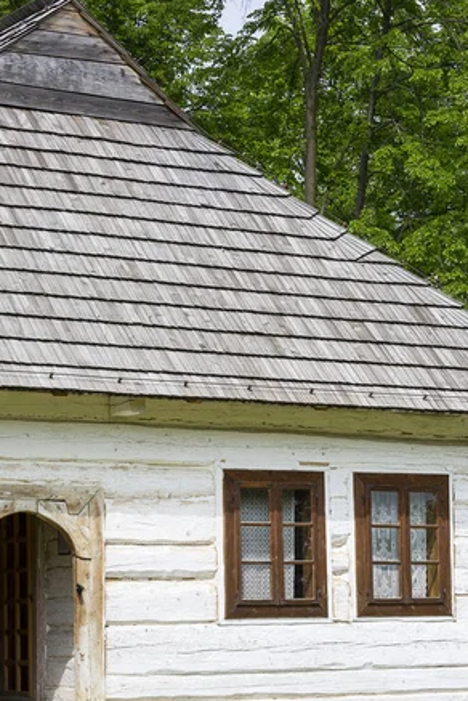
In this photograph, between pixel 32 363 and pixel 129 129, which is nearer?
pixel 32 363

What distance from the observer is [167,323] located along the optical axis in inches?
538

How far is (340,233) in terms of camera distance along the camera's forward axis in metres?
15.6

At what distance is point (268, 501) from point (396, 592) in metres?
1.35

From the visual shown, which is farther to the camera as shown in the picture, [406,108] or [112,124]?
[406,108]

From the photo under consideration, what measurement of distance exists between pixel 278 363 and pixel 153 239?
1647 mm

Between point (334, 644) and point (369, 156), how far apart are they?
12.9 metres

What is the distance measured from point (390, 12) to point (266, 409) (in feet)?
40.5

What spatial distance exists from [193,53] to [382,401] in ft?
41.6

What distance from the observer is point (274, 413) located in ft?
45.5

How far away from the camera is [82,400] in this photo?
43.3ft

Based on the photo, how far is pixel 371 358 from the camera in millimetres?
14227

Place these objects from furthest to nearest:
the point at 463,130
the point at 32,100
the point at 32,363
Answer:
the point at 463,130, the point at 32,100, the point at 32,363

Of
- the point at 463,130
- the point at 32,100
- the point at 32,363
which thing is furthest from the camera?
the point at 463,130

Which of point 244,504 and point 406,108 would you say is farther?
point 406,108

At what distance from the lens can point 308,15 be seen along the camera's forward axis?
87.9ft

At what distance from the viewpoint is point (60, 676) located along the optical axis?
1404cm

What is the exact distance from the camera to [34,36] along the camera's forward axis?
16.0m

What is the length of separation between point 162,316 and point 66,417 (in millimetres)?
1156

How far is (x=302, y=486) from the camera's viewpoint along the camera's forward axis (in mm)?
13973

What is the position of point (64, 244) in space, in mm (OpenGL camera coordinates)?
(-1345, 841, -14074)

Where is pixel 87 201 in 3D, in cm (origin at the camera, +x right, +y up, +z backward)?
(-121, 123, -1463)

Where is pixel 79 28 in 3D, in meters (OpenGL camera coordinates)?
(-1.42, 2.96, -16.30)
